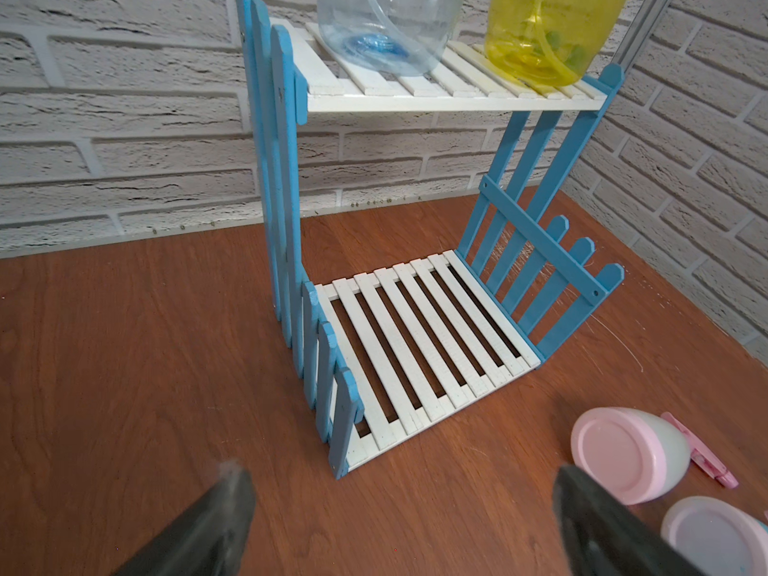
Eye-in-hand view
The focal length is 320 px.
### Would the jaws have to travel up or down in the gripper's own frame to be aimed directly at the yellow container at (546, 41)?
Up

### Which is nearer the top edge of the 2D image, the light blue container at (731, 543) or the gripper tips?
The gripper tips

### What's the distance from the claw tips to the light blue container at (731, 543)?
35.5cm

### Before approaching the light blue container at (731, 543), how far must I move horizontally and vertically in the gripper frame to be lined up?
Right: 27.3cm, then down: 20.7cm

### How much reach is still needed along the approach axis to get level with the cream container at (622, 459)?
15.0cm

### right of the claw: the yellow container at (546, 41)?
Yep

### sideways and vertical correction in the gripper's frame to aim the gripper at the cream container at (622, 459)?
Right: 20.9cm, then down: 18.4cm

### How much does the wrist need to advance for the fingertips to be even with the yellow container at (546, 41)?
21.4cm

